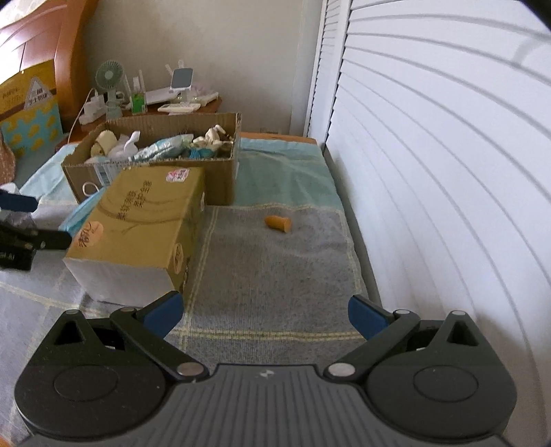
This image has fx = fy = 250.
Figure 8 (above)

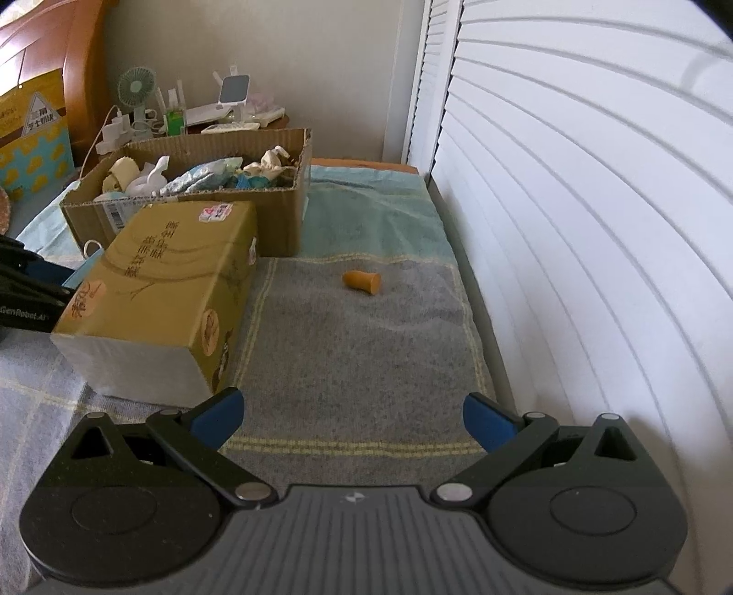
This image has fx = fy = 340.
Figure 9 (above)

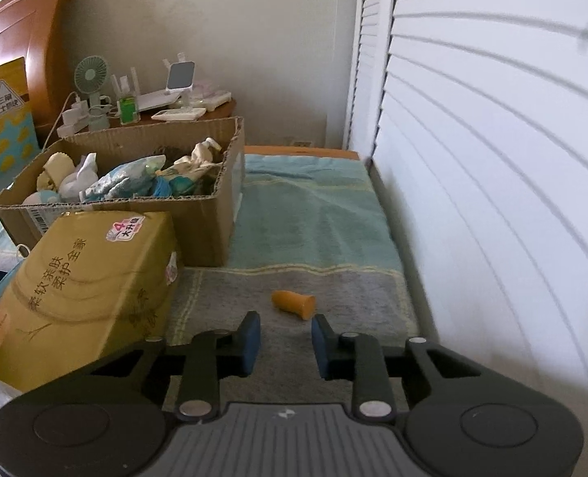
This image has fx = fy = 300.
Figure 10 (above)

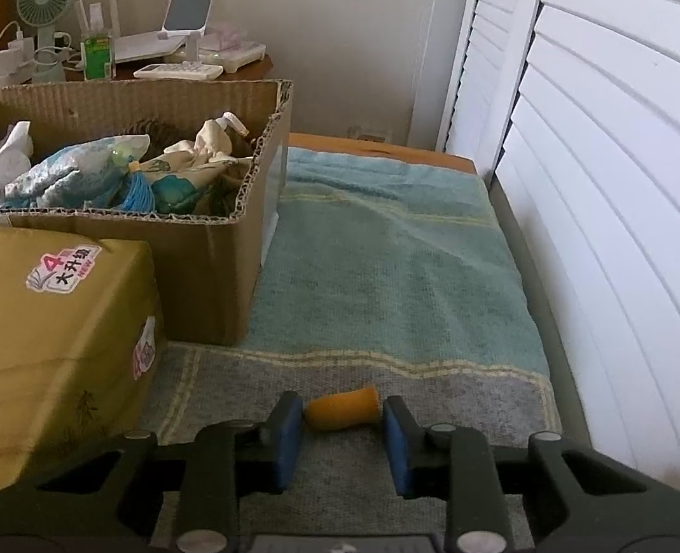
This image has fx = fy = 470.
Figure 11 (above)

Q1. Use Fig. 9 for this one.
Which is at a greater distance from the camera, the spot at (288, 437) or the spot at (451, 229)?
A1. The spot at (451, 229).

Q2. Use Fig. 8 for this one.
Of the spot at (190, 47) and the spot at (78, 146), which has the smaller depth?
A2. The spot at (78, 146).

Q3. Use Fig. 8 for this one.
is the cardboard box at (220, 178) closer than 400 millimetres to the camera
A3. Yes.

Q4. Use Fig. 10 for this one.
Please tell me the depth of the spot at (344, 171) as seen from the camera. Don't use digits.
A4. Three hundred forty-three millimetres.

